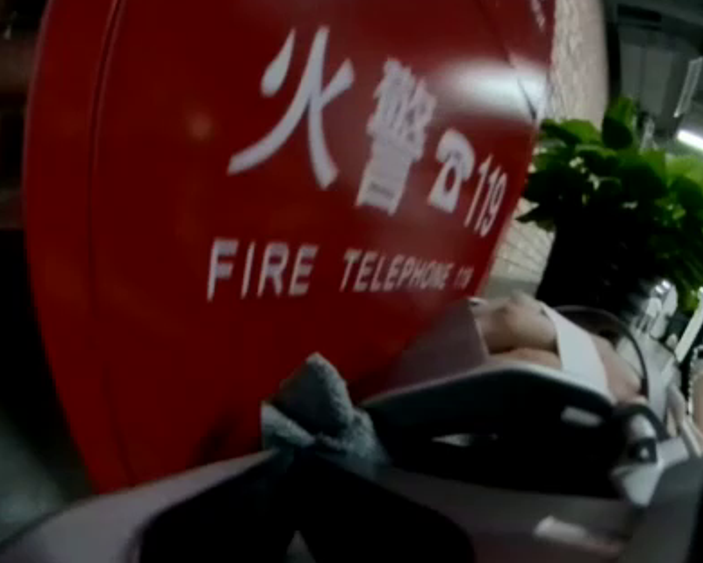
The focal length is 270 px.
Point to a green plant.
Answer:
(626, 201)

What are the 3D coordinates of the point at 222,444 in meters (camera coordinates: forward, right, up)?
(0.116, -0.065, -0.087)

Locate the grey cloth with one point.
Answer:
[323,401]

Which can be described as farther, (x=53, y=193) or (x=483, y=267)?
(x=483, y=267)

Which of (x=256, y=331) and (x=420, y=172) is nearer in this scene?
(x=256, y=331)

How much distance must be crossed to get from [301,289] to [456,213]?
5.00 inches

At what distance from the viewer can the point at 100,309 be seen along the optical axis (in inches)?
2.18

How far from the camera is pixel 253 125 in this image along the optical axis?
7.2 cm

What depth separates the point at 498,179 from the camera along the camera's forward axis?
217 millimetres

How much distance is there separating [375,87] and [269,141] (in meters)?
0.051

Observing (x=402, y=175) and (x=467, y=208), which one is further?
(x=467, y=208)

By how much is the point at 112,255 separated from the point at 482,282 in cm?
31.2

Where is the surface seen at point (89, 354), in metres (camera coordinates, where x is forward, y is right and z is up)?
(0.056, -0.078, -0.020)

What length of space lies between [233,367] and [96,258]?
2.72 inches

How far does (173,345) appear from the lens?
0.078 meters

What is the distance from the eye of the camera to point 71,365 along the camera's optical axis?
52mm

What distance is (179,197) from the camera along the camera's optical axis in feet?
0.209

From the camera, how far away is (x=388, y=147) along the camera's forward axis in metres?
0.116

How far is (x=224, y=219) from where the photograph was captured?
3.02 inches
